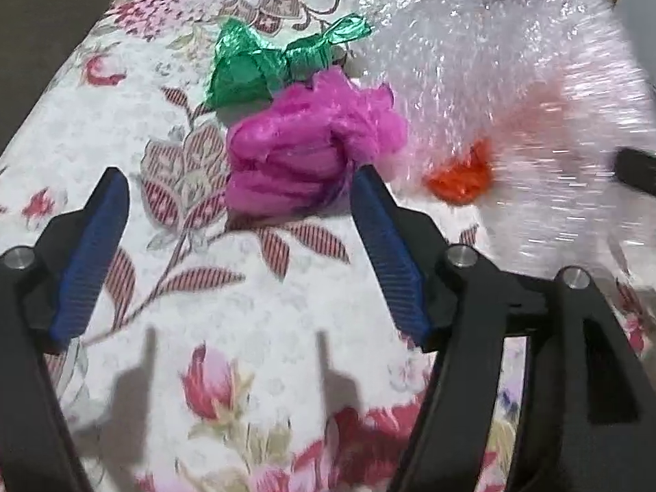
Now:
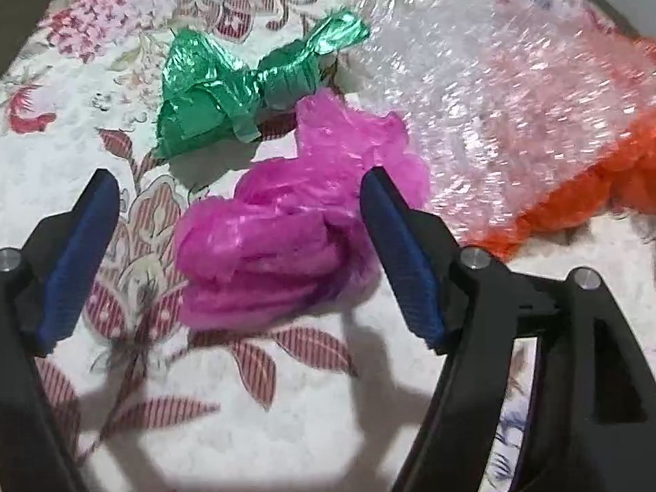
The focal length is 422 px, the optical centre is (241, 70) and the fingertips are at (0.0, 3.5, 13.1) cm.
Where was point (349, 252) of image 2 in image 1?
[346, 159]
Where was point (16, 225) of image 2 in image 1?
[92, 147]
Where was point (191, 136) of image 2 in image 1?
[237, 85]
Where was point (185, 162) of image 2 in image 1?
[229, 110]
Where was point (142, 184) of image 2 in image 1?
[195, 124]
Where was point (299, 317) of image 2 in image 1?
[309, 216]
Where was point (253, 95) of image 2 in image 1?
[282, 64]
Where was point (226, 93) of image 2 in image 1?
[264, 59]
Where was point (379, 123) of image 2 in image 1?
[373, 92]
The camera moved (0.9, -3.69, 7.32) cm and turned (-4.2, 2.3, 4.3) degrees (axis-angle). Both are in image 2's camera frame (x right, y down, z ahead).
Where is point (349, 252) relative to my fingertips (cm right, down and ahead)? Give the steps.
In image 1: (346, 159)
Lens distortion: too large to triangulate
Estimated depth ≈ 13.0 cm
Right of the camera ≈ 3.7 cm
Down from the camera ≈ 6.1 cm
From the fingertips = (right, down, depth) - fingertips = (3.7, 6.1, 13.0) - (0.0, 3.5, 13.1) = (3.7, 2.6, -0.1) cm
Between the fingers? no
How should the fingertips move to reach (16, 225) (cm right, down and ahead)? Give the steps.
In image 1: (92, 147)
Lens distortion: too large to triangulate
Estimated depth ≈ 16.7 cm
Right of the camera ≈ -10.5 cm
Down from the camera ≈ 7.2 cm
From the fingertips = (right, down, depth) - fingertips = (-10.5, 7.2, 16.7) - (0.0, 3.5, 13.1) = (-10.5, 3.7, 3.6) cm
Between the fingers? no
